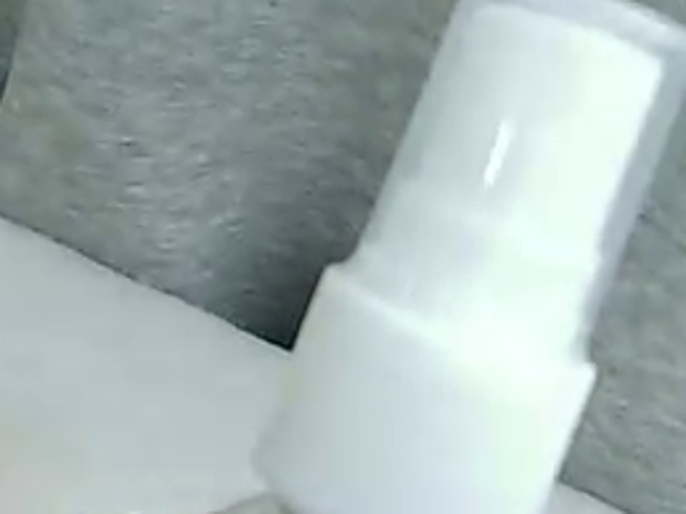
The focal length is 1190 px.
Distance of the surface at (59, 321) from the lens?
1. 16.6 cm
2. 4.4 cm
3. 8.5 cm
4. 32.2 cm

4

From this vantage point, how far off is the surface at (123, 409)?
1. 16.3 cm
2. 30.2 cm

2

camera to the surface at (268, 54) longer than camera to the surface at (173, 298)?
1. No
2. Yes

1

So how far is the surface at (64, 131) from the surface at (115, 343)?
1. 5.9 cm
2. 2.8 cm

1

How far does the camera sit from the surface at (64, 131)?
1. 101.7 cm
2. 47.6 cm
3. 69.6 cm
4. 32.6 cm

4

